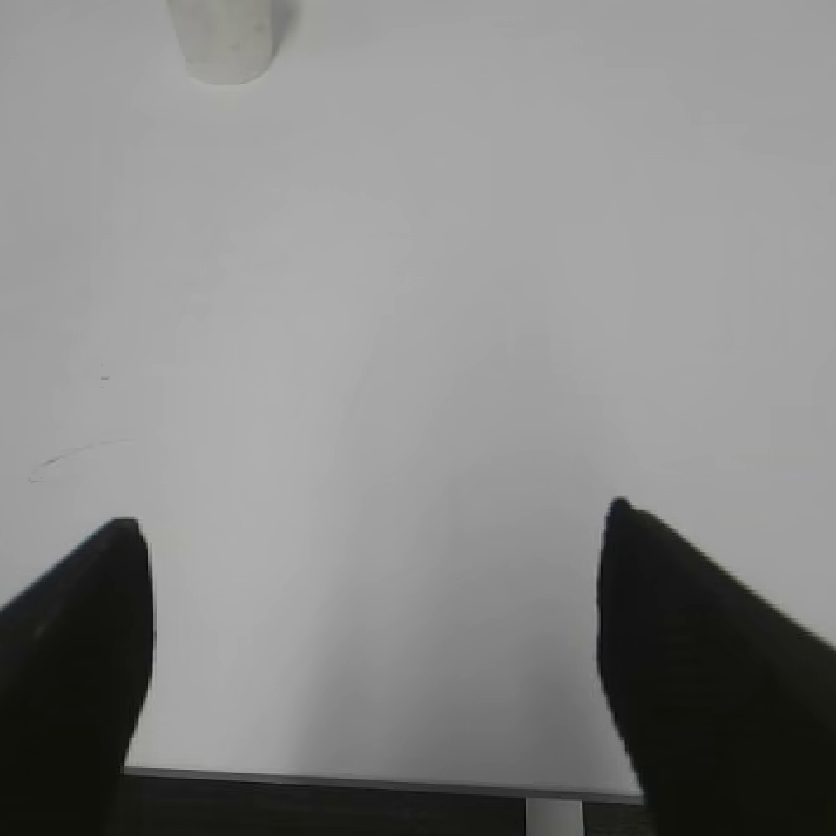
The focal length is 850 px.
Question: In the direction the gripper is pointing, how far off is the paper cup @ x=225, y=39? I need it in mm.
Answer: approx. 431 millimeters

Question: In which direction and by how much should the end effector translate sideways to align with the paper cup @ x=225, y=39? I need it in mm.
Answer: left by 77 millimeters

Question: What's the vertical misalignment between the gripper heading and the paper cup @ x=225, y=39, seen in the wrist cam? I need it in mm.
Answer: up by 51 millimeters

